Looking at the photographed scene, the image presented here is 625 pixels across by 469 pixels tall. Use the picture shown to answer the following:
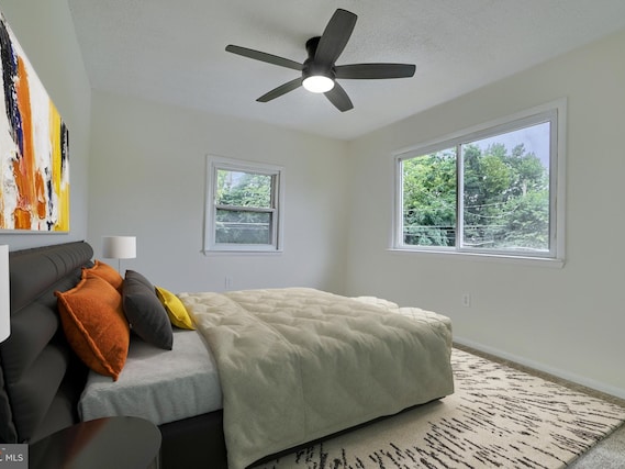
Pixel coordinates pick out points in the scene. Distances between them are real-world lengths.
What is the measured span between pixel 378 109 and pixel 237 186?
1.95m

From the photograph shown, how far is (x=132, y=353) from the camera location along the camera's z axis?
1463 mm

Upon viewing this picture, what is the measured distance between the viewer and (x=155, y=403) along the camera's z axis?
1220mm

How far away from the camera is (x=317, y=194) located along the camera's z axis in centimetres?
476

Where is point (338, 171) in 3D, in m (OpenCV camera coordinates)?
(0.39, -0.96, 4.95)

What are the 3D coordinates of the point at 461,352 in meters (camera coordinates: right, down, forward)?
(1.40, 1.10, 3.09)

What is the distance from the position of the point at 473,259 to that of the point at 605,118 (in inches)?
58.2

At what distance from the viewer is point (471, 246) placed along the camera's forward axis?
3.40m

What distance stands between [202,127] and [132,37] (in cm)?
144

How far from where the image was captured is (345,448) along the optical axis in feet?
5.34

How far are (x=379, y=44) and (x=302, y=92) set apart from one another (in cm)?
105

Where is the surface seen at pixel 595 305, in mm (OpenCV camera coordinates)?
(2091, 528, 2460)

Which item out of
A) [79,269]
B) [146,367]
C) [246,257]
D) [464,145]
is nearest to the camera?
[146,367]

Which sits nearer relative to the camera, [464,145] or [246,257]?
[464,145]

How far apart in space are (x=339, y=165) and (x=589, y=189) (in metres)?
3.05

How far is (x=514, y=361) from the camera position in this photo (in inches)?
114

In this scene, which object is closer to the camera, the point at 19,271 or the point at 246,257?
the point at 19,271

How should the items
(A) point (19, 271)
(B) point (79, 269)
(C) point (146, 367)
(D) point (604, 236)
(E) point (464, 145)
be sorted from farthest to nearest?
(E) point (464, 145) > (D) point (604, 236) > (B) point (79, 269) > (C) point (146, 367) > (A) point (19, 271)

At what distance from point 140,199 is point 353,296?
3.10 metres

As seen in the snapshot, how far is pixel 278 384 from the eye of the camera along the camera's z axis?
4.68 ft

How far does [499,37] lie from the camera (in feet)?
7.90

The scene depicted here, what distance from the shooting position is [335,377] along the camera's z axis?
1.60 metres

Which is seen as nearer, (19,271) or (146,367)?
(19,271)
